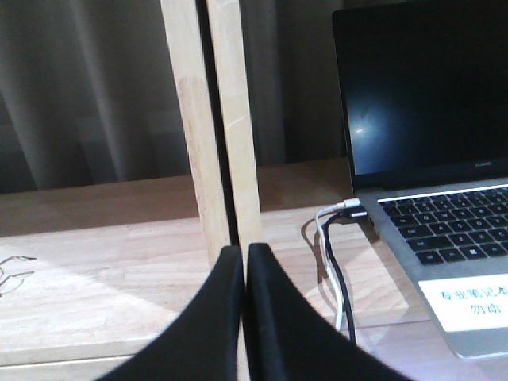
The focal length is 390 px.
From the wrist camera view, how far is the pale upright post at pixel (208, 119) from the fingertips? 14 cm.
